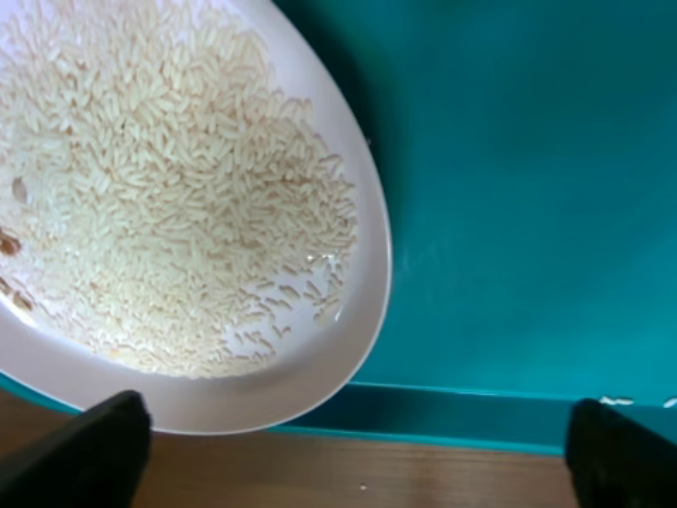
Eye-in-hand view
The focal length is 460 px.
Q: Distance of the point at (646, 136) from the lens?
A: From the lens, the point at (646, 136) is about 4.5 in away.
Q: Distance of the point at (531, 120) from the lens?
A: From the lens, the point at (531, 120) is about 4.7 in away.
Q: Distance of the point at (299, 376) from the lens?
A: From the lens, the point at (299, 376) is about 6.7 in away.
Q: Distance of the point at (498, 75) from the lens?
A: From the lens, the point at (498, 75) is about 4.5 in away.
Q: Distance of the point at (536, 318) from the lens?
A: From the lens, the point at (536, 318) is about 6.0 in away.
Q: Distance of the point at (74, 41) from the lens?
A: From the lens, the point at (74, 41) is about 4.9 in away.
